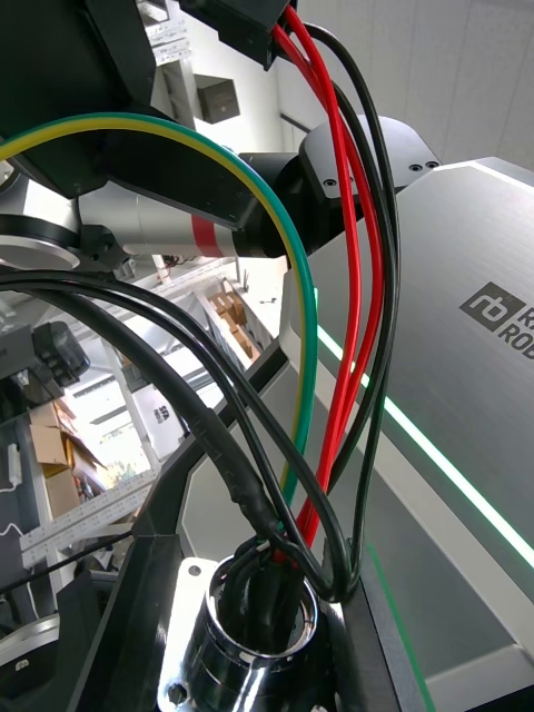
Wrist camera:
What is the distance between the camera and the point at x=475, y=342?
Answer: 17.0cm
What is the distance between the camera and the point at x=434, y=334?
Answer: 17.9cm
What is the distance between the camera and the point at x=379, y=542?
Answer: 16.1cm
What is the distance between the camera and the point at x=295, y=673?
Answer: 8.1cm
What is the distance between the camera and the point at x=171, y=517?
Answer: 20.7cm
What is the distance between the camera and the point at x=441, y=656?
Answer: 13.6cm
